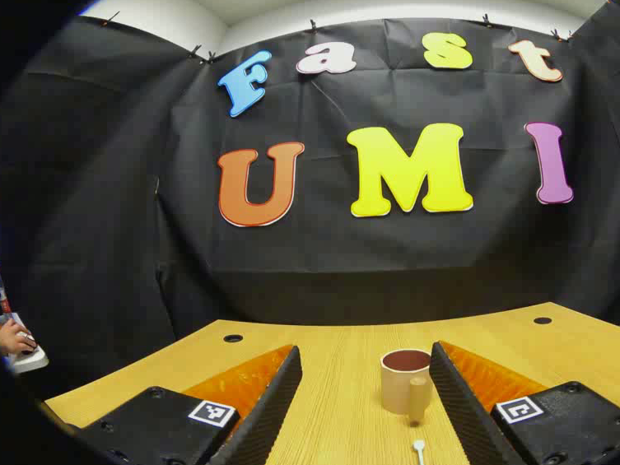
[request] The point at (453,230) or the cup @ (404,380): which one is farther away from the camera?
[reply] The point at (453,230).
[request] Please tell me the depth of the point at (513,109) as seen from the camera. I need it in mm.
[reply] Around 583 millimeters.
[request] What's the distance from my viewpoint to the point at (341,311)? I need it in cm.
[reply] Around 69.1 centimeters.
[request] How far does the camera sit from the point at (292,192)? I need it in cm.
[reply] Around 75.7 centimeters.
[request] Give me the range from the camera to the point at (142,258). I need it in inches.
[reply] Around 29.9 inches.
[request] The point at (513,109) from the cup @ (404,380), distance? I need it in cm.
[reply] Around 92.5 centimeters.
